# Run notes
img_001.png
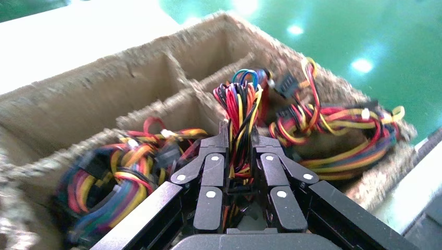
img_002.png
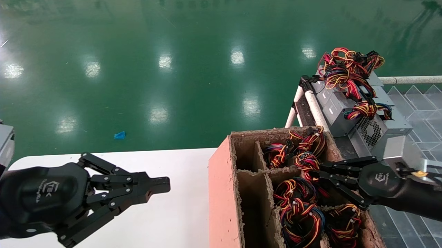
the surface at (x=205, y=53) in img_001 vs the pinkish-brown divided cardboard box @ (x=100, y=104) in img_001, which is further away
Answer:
The surface at (x=205, y=53) in img_001.
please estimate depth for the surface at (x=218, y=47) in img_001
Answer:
Approx. 12.3 inches.
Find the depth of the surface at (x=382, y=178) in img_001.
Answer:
Approx. 6.4 inches.
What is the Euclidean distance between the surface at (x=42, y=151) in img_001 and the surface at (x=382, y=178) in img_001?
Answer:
Approx. 13.0 inches.
